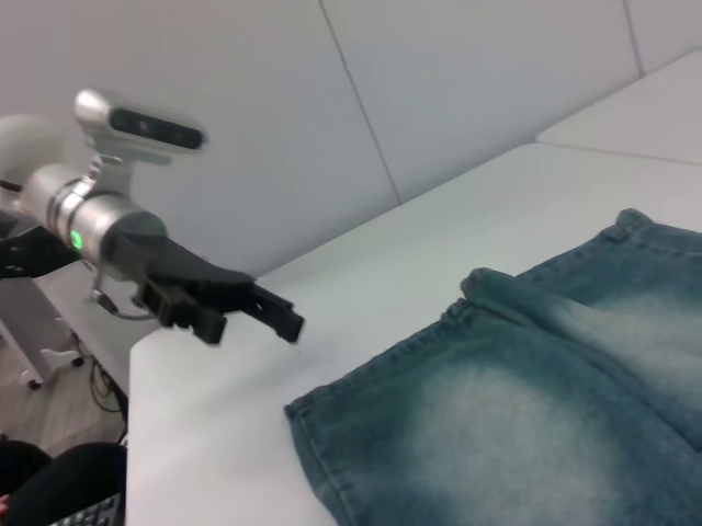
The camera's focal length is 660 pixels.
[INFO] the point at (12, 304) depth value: 313.4 centimeters
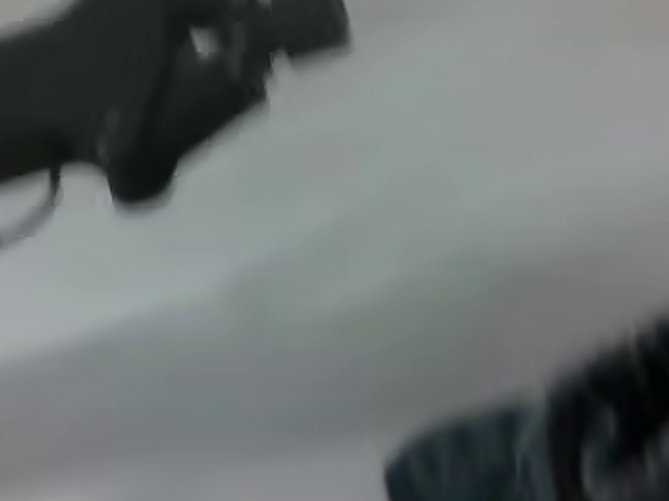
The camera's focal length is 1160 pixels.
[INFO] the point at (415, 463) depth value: 34.5 centimeters
